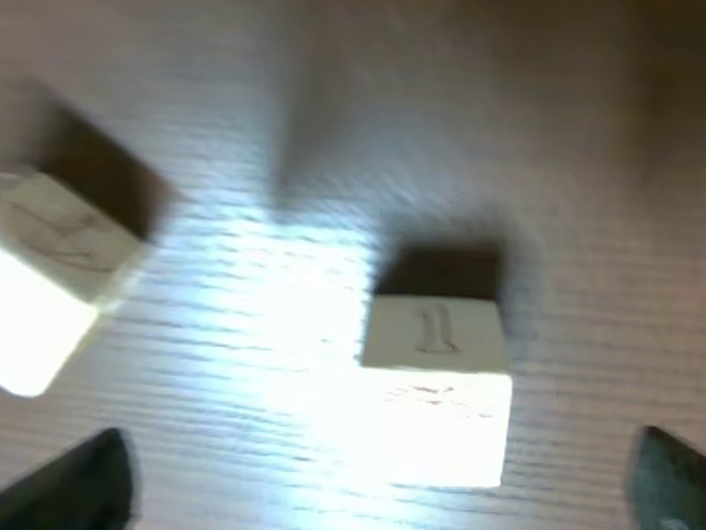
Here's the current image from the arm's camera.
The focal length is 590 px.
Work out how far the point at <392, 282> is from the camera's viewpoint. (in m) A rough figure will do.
0.14 m

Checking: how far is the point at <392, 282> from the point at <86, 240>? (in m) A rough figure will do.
0.07 m

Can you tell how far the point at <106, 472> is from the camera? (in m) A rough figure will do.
0.09 m

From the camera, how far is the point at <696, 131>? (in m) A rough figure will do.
0.12 m

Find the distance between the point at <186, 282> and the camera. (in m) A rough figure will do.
0.14 m

